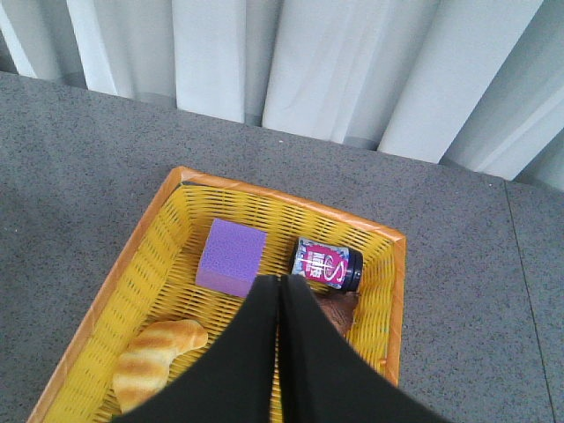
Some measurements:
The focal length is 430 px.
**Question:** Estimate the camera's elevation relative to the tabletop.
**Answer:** roughly 47.4 centimeters

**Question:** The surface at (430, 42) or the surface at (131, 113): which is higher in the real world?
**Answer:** the surface at (430, 42)

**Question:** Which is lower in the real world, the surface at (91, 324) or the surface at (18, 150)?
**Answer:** the surface at (18, 150)

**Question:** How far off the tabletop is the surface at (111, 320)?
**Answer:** roughly 5.4 centimeters

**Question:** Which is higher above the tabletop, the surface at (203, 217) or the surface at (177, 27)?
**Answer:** the surface at (177, 27)

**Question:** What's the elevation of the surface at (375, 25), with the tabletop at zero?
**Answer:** roughly 19.3 centimeters

